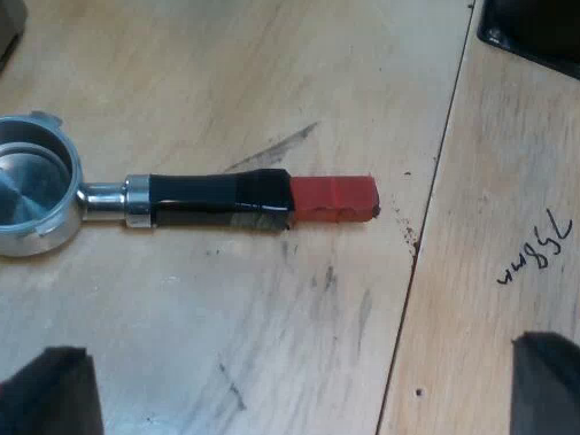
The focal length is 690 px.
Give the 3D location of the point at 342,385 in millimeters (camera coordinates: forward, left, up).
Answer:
(340, -26, -82)

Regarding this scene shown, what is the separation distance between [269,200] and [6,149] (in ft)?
0.414

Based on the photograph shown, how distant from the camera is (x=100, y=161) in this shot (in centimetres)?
36.8

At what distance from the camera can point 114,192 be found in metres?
0.341

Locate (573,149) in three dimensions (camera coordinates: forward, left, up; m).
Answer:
(0.449, -0.181, 0.043)

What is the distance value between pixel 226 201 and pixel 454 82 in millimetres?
192

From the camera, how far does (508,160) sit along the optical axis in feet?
1.420

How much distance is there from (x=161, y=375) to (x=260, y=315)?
5.7 centimetres

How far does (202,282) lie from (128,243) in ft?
0.139

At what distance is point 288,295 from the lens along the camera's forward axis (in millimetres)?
356

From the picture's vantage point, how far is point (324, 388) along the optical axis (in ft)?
1.106

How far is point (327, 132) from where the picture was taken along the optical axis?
1.349 feet

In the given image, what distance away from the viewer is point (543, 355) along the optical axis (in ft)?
0.347

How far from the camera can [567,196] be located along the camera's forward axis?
1.409ft

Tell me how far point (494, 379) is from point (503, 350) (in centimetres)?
1.8

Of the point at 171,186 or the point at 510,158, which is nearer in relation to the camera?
the point at 171,186

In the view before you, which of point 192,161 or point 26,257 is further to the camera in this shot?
point 192,161

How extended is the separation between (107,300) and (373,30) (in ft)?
0.818

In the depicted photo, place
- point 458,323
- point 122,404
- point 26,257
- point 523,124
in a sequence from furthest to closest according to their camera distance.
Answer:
1. point 523,124
2. point 458,323
3. point 26,257
4. point 122,404

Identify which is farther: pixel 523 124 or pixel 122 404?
pixel 523 124

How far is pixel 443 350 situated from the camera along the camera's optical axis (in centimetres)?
36.1

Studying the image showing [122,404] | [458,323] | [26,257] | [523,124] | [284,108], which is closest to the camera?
[122,404]

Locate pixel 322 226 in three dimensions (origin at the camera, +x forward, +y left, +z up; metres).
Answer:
(0.380, -0.018, -0.005)
